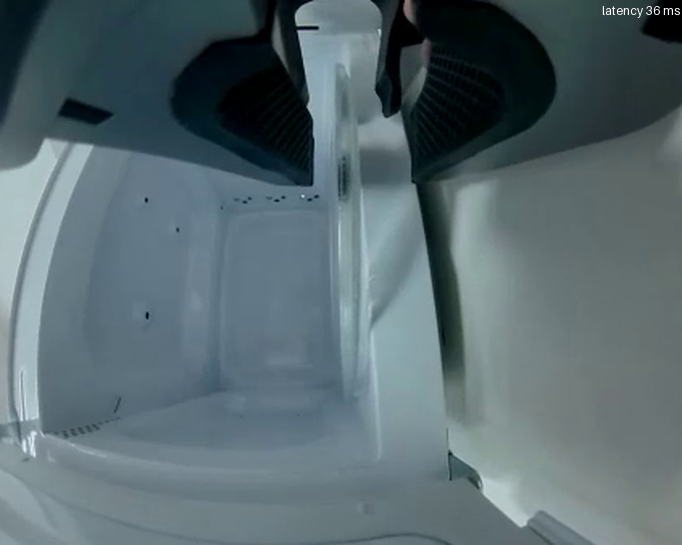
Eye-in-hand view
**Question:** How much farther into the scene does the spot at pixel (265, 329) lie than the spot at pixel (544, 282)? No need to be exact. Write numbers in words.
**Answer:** eight inches

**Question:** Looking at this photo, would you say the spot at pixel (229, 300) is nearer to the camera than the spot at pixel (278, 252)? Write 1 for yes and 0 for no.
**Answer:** 1

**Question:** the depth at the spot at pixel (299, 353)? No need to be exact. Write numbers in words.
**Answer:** eleven inches

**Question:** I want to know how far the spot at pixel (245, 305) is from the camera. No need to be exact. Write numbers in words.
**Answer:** eleven inches

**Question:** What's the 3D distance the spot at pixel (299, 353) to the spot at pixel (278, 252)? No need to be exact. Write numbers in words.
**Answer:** five inches

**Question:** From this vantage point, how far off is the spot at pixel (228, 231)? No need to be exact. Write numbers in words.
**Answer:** thirteen inches

